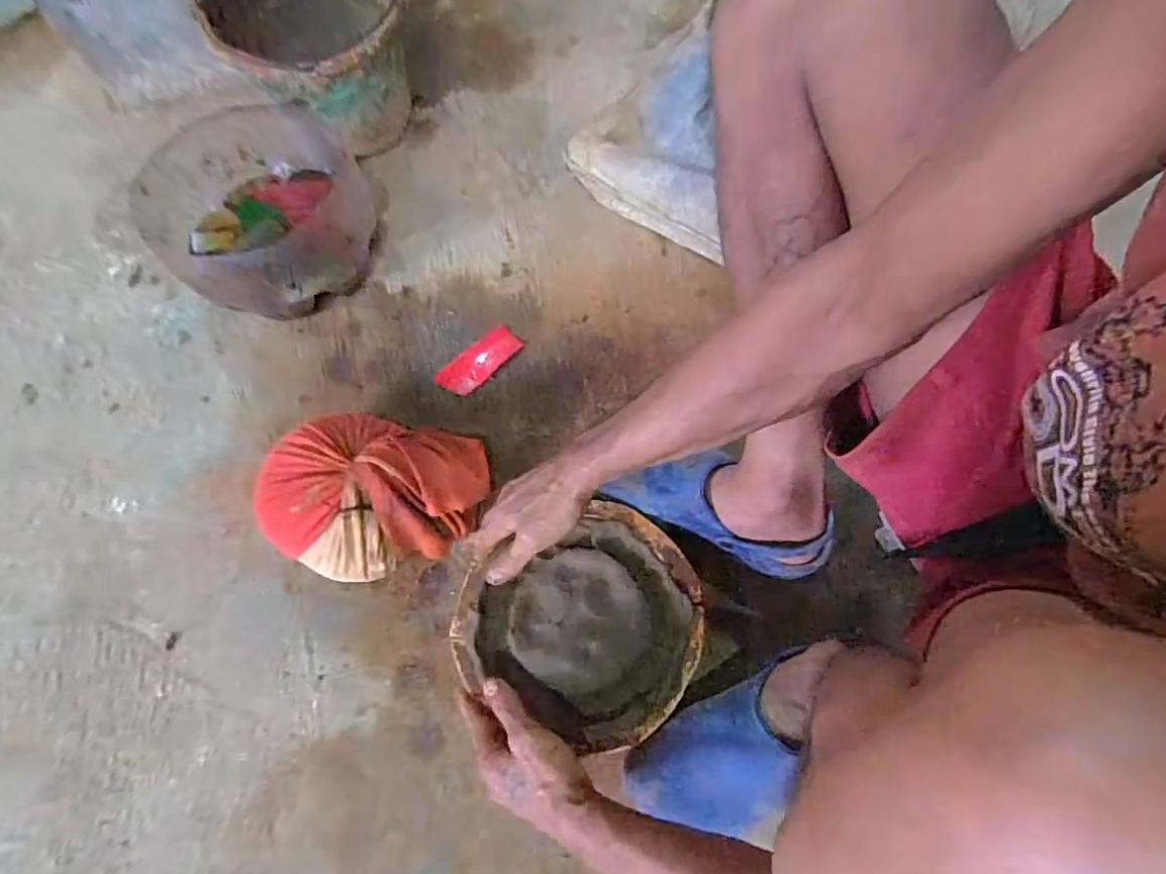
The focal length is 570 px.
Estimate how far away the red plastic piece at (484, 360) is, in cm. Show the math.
Edge pixels: (444, 390), (516, 334)
Actual size ≈ 11.1 cm
Size in the image = √((516 - 444)² + (390 - 334)²) = 91 px
Depth = focal length × actual size / size in the image = 570 × 11.1 / 91 = 69.5 cm
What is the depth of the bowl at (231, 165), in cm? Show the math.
Edge pixels: (129, 208), (377, 208)
Actual size ≈ 30.6 cm
Size in the image = 377 - 129 = 248 px
Depth = focal length × actual size / size in the image = 570 × 30.6 / 248 = 70.3 cm
